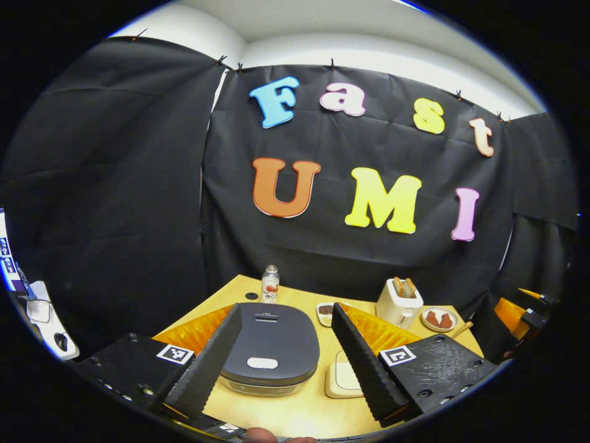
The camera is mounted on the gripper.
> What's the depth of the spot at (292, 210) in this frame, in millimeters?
Roughly 878 millimeters from the viewpoint.
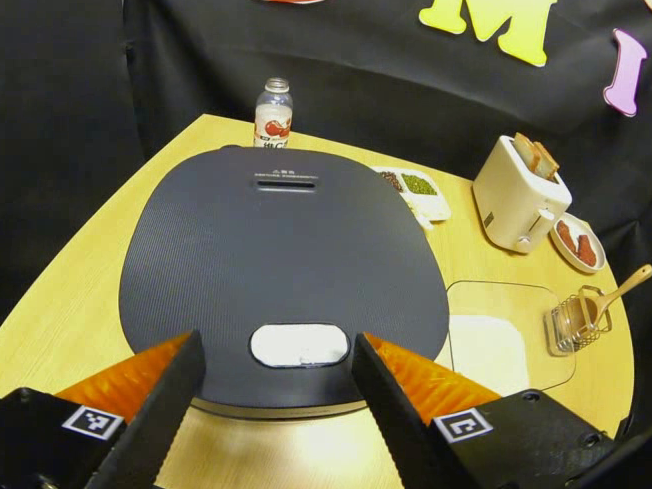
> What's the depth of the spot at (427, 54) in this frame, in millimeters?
Roughly 564 millimeters from the viewpoint.
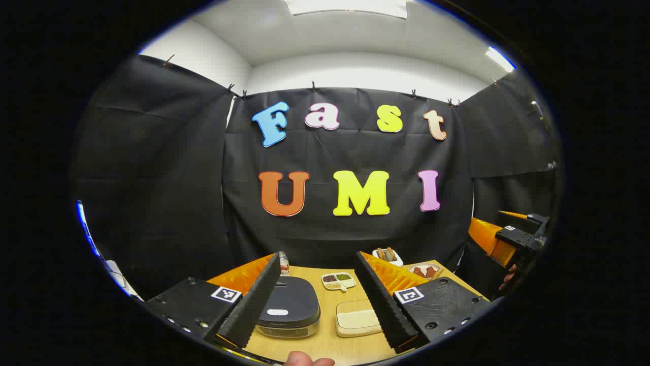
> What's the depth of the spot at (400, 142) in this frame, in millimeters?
Roughly 914 millimeters from the viewpoint.
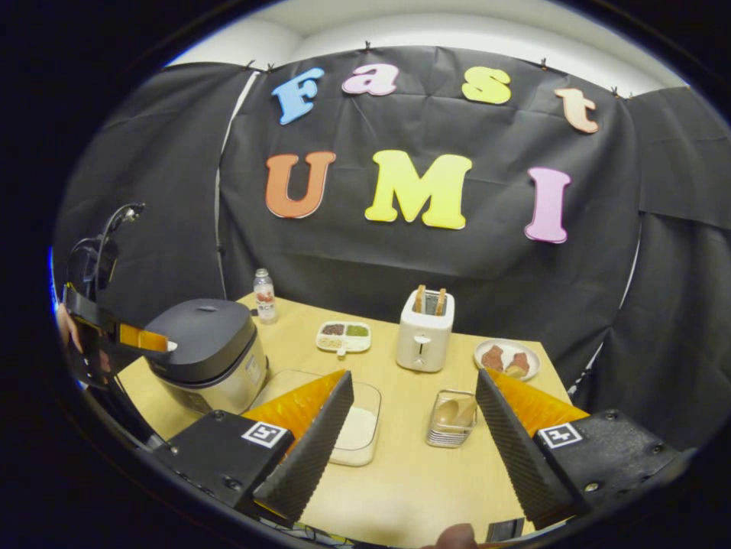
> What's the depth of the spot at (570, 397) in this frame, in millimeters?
Roughly 697 millimeters from the viewpoint.
